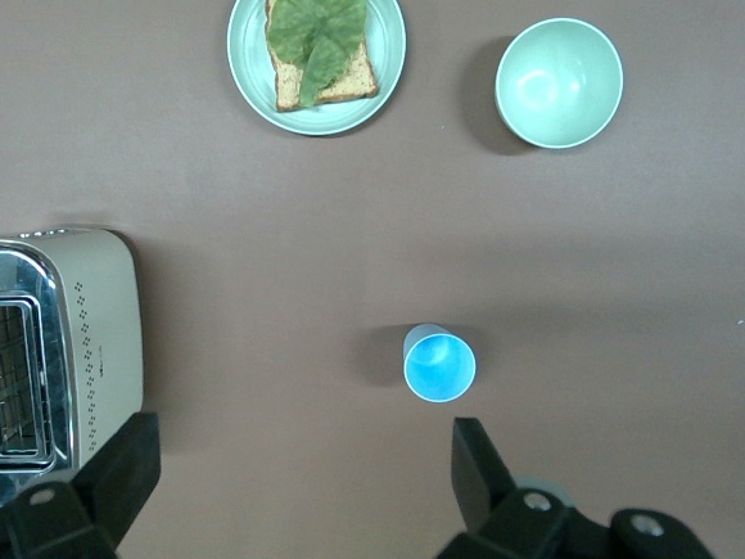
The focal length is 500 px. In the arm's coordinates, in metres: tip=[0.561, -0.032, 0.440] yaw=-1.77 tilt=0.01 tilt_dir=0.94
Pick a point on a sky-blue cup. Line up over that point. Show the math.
Sky-blue cup: pixel (441, 364)
Spot straight below the gripper: (333, 276)
Error right in the picture ≈ 0.126 m
Error up in the picture ≈ -0.103 m
Picture right, in the arm's axes = (cos(yaw), sin(yaw)) = (cos(-1.77), sin(-1.77)) = (-0.198, -0.980)
Picture up, in the arm's axes = (-sin(yaw), cos(yaw)) = (0.980, -0.198)
Move = error right * picture right + error up * picture up = 0.126 * (-0.198, -0.980) + (-0.103) * (0.980, -0.198) = (-0.126, -0.103) m
Goal = tip + move = (0.561, -0.032) + (-0.126, -0.103) = (0.435, -0.135) m
Distance to move = sqrt((-0.126)^2 + (-0.103)^2) = 0.163 m
Already lined up (within 0.02 m)? 0.163 >= 0.02, so no
